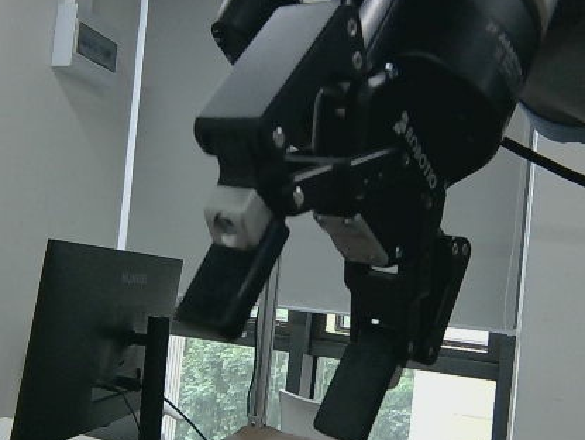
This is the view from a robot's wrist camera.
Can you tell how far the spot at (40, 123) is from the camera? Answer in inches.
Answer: around 93.8 inches
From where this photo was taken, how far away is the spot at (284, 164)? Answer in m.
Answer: around 0.194 meters
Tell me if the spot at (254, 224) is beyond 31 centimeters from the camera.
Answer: no
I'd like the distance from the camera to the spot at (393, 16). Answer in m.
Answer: around 0.247 meters
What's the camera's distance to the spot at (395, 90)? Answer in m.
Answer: around 0.236 meters
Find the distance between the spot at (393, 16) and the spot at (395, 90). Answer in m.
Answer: around 0.031 meters
